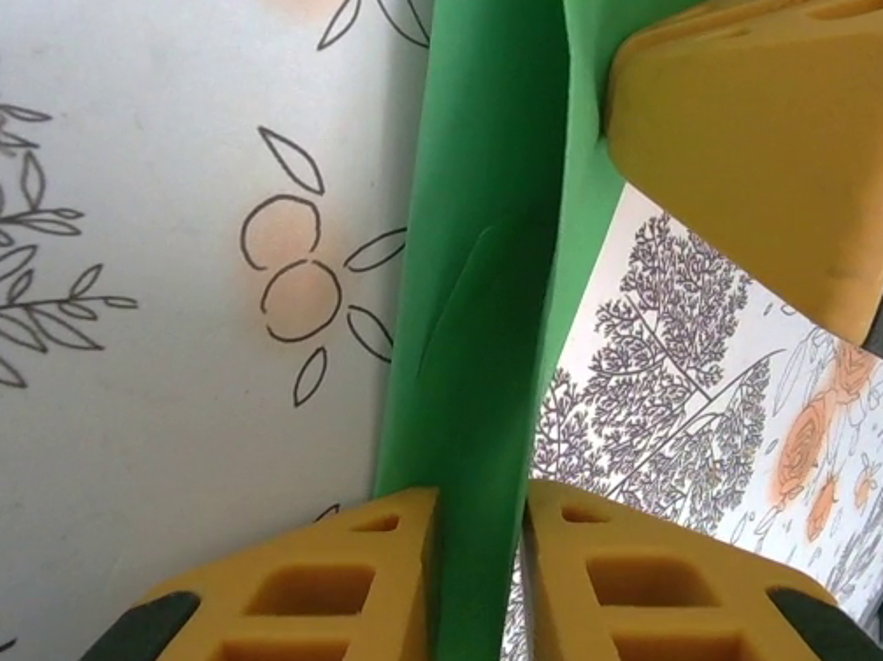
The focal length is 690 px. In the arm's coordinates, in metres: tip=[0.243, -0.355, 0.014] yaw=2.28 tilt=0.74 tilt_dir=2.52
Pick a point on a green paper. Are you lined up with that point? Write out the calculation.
Green paper: pixel (518, 186)
Going straight down, the gripper lands at: (480, 518)
Gap right in the image ~ 0.011 m
Gap up in the image ~ 0.043 m
Image right, in the arm's axes = (cos(yaw), sin(yaw)) = (cos(2.28), sin(2.28)) = (-0.651, 0.759)
Image up, in the arm's axes = (-sin(yaw), cos(yaw)) = (-0.759, -0.651)
Move = gap right * image right + gap up * image up = 0.011 * (-0.651, 0.759) + 0.043 * (-0.759, -0.651) = (-0.040, -0.020) m
New position = tip + move = (0.243, -0.355) + (-0.040, -0.020) = (0.203, -0.375) m
Length of the move = sqrt((-0.040)**2 + (-0.020)**2) = 0.045 m
Lined up (within 0.02 m)? 0.045 >= 0.02, so no
